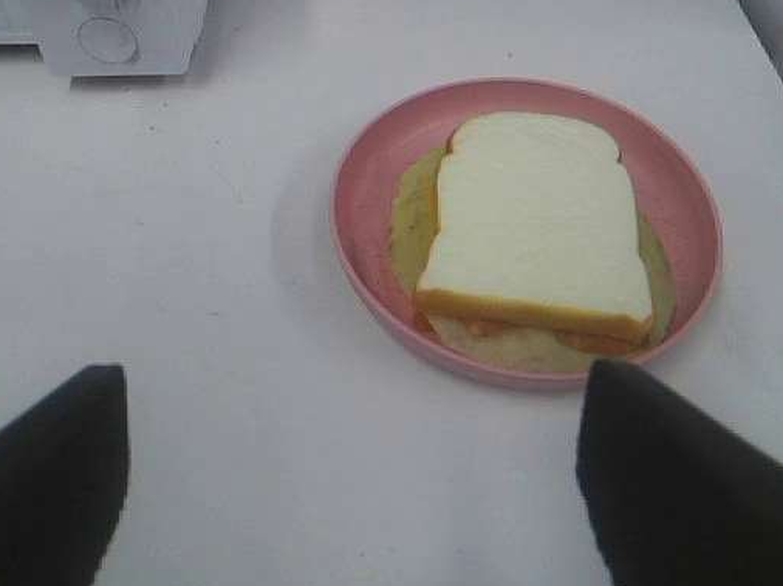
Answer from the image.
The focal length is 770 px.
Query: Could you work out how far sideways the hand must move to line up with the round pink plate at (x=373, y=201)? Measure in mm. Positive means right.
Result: +18
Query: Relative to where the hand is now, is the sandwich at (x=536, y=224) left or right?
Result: right
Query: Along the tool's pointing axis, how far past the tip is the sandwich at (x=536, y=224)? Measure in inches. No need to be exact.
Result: 10
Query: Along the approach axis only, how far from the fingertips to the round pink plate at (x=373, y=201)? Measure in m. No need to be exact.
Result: 0.32
